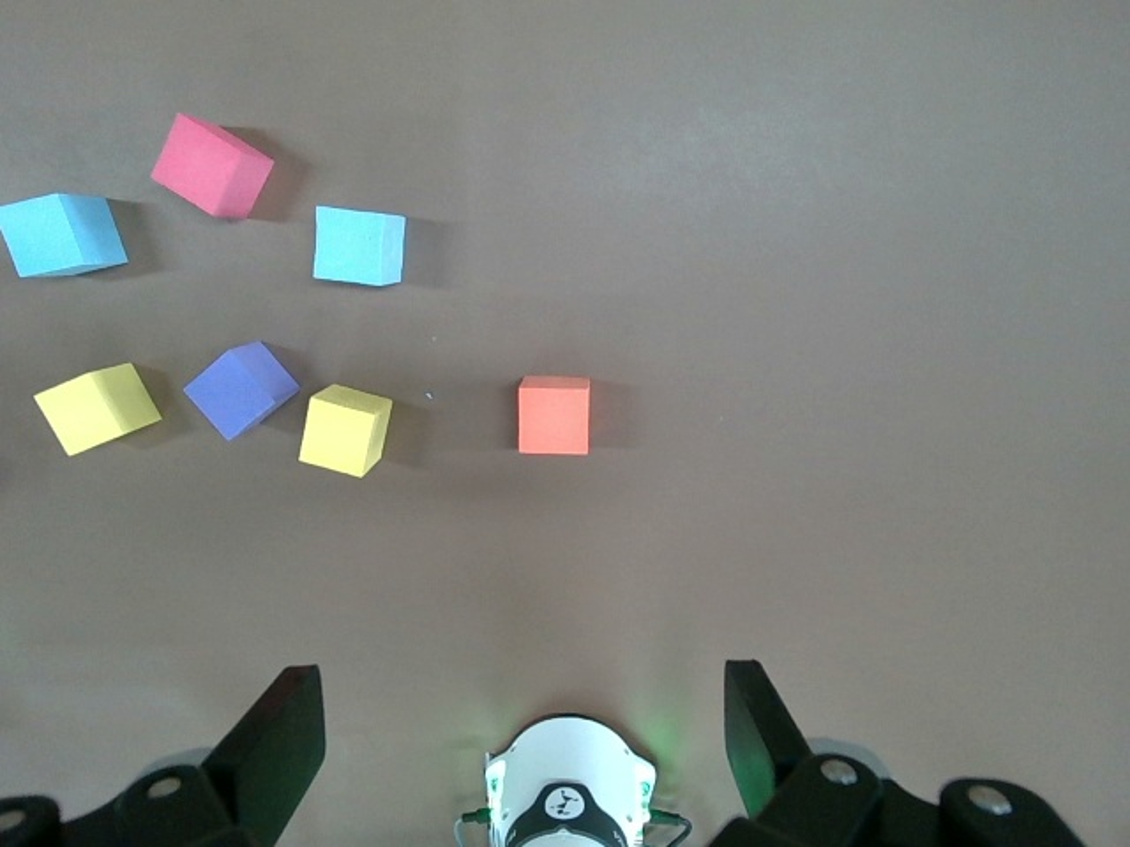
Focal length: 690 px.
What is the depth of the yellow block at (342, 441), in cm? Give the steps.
Real size ≈ 7.5 cm
Endpoints: (335, 469), (355, 390)
Size in pixels = √((355 - 335)² + (469 - 390)²) = 81 px
Distance from the camera = focal length · real size / size in pixels = 690 · 7.5 / 81 = 63.9 cm
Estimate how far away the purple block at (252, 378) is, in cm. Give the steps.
Real size ≈ 8.0 cm
Endpoints: (208, 417), (276, 358)
Size in pixels = √((276 - 208)² + (417 - 358)²) = 90 px
Distance from the camera = focal length · real size / size in pixels = 690 · 8.0 / 90 = 61.3 cm
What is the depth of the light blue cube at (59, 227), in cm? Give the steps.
Real size ≈ 6.6 cm
Endpoints: (53, 195), (70, 275)
Size in pixels = √((70 - 53)² + (275 - 195)²) = 82 px
Distance from the camera = focal length · real size / size in pixels = 690 · 6.6 / 82 = 55.5 cm
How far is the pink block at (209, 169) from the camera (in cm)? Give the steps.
Real size ≈ 6.6 cm
Endpoints: (193, 203), (228, 132)
Size in pixels = √((228 - 193)² + (203 - 132)²) = 79 px
Distance from the camera = focal length · real size / size in pixels = 690 · 6.6 / 79 = 57.6 cm
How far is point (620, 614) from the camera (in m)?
0.71
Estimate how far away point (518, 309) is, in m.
0.64
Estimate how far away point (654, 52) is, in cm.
57.5
